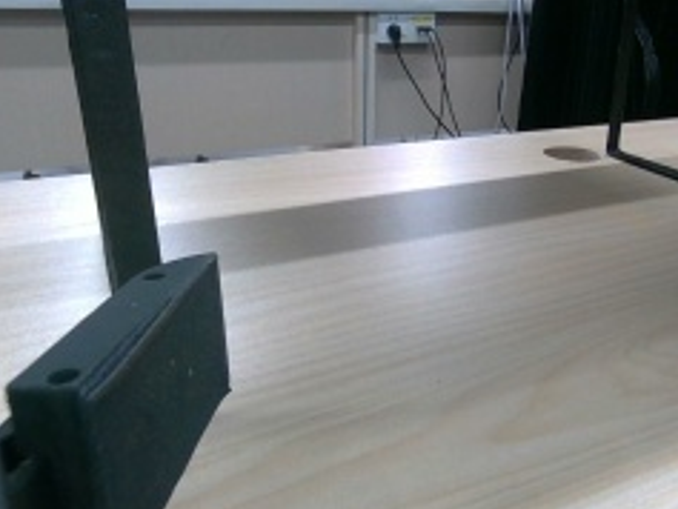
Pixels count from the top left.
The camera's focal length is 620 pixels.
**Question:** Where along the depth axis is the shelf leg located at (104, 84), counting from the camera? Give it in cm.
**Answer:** Around 15 centimetres

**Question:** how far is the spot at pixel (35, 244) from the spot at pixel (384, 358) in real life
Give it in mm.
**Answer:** Around 202 millimetres

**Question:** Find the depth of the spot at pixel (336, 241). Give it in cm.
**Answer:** Around 32 centimetres

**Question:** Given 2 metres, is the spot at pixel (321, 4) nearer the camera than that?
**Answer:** Yep

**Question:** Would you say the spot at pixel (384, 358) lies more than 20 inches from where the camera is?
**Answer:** Nope

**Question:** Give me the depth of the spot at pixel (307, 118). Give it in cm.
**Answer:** Around 156 centimetres

